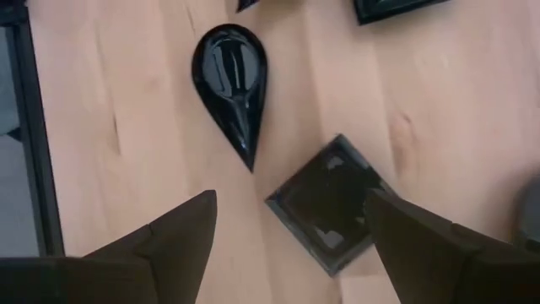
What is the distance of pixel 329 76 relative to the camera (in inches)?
6.97

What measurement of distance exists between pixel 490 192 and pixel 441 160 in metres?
0.035

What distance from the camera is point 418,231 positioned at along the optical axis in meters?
0.075

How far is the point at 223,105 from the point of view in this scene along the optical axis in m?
0.165

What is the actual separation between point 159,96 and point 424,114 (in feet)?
0.578

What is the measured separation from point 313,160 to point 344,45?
0.254 ft

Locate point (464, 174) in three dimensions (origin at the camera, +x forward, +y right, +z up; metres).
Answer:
(0.168, 0.122, -0.013)

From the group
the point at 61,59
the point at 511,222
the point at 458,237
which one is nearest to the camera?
the point at 458,237

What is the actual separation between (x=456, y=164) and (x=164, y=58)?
204mm

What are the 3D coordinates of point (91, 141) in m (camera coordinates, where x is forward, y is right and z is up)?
(0.196, -0.127, 0.009)

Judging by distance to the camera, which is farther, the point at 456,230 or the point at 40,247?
the point at 40,247

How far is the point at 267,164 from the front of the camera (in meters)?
0.182

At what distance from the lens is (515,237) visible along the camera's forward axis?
0.164 meters

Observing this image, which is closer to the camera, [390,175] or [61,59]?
[390,175]

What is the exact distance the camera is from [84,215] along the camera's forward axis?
19.7 cm

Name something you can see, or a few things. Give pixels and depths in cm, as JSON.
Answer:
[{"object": "teardrop plate", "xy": [231, 76], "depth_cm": 17.0}, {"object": "square plate", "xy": [332, 203], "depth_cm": 16.9}]

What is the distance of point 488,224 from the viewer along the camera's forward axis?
16.7 cm

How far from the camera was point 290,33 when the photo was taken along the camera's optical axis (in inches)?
7.08
